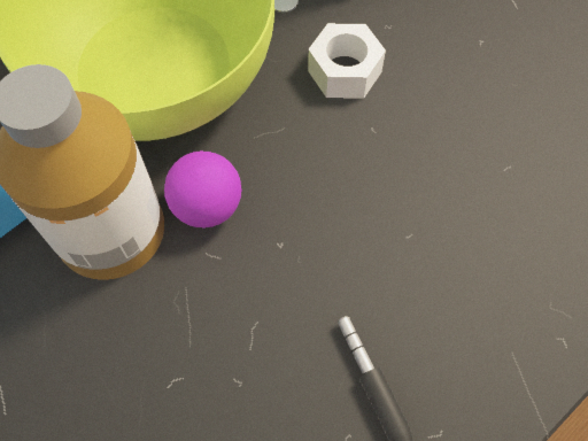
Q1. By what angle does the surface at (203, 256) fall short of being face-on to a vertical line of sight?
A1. 0°.

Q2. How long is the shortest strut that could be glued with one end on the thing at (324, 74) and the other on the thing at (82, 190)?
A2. 12 cm.

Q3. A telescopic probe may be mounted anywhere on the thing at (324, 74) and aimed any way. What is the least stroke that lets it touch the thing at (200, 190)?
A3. 8 cm.

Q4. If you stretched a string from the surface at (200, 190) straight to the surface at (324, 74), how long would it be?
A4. 11 cm.

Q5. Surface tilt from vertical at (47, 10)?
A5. 31°.

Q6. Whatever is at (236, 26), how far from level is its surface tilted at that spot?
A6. 43°.

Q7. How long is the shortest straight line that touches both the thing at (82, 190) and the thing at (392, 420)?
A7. 10 cm.

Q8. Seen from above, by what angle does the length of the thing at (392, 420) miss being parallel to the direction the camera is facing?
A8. 24°.

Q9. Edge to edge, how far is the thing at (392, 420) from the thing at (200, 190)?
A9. 8 cm.

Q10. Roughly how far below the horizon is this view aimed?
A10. 65°.

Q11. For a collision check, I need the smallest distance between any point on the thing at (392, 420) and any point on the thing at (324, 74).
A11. 14 cm.

